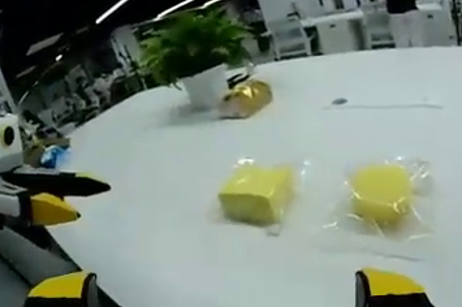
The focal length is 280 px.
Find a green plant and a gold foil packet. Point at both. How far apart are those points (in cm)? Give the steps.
Green plant: pixel (195, 42), depth ≈ 79.4 cm
Gold foil packet: pixel (251, 95), depth ≈ 72.1 cm
Offset across the image ≈ 24.9 cm
Depth offset = 79.4 - 72.1 = 7.3 cm
Straight-line distance = sqrt(offset across the image^2 + depth offset^2) = sqrt(24.9^2 + 7.3^2) = 25.9 cm
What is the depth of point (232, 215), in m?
0.388
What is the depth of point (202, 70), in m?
0.840
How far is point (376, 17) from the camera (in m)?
2.432
